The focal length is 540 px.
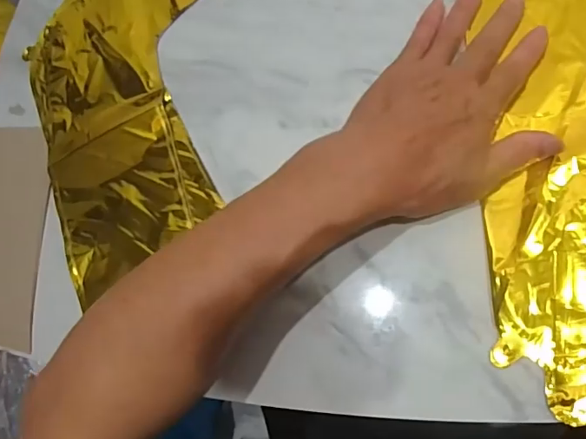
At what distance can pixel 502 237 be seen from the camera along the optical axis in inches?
12.42

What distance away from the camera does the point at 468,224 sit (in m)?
0.327

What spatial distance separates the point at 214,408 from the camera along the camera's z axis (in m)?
0.898

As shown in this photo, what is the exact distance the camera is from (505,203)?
0.322m

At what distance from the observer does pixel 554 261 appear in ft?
0.991

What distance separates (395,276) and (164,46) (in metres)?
0.272

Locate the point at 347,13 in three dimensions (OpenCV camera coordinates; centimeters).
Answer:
(3.4, -15.7, 38.7)

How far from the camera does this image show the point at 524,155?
309 millimetres

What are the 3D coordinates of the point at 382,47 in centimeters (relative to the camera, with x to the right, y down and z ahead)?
(6.0, -12.5, 37.0)

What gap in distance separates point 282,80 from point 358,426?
30.4 centimetres

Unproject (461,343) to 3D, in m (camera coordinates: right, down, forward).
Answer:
(0.101, 0.077, 0.311)

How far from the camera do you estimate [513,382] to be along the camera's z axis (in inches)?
11.69

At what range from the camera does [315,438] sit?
0.474 metres

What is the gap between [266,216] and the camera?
288 mm
